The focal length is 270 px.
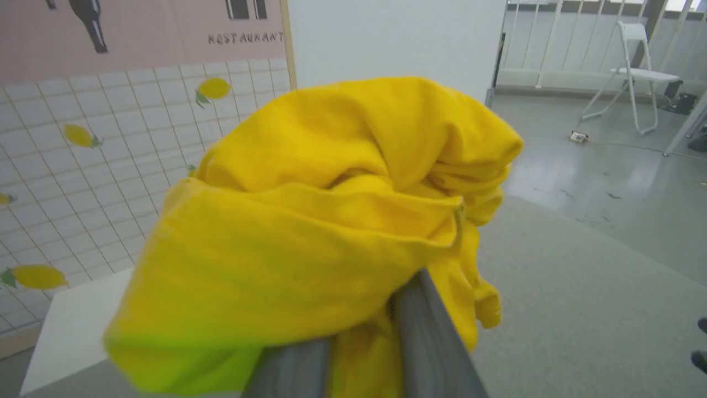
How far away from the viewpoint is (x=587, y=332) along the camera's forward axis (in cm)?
32.0

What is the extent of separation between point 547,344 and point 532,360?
0.034 metres

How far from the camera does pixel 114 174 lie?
535 millimetres

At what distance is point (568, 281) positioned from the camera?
399 millimetres

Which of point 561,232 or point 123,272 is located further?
point 123,272

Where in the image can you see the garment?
(309, 220)

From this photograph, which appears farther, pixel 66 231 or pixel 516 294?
pixel 66 231

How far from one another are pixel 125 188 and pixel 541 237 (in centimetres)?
85.0

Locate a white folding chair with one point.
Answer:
(635,77)

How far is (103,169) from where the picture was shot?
1.710 ft

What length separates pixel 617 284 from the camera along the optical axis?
1.285 ft

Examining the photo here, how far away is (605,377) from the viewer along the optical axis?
27.2 centimetres

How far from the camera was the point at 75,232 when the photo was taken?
1.929 ft

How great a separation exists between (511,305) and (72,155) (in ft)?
2.643

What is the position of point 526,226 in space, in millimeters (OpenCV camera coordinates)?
(349, 76, 534)

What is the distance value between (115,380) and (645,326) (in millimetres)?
641

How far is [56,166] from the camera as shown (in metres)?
0.517

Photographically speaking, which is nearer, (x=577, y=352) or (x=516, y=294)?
(x=577, y=352)

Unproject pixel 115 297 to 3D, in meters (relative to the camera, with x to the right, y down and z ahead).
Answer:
(-0.563, 0.260, 0.614)
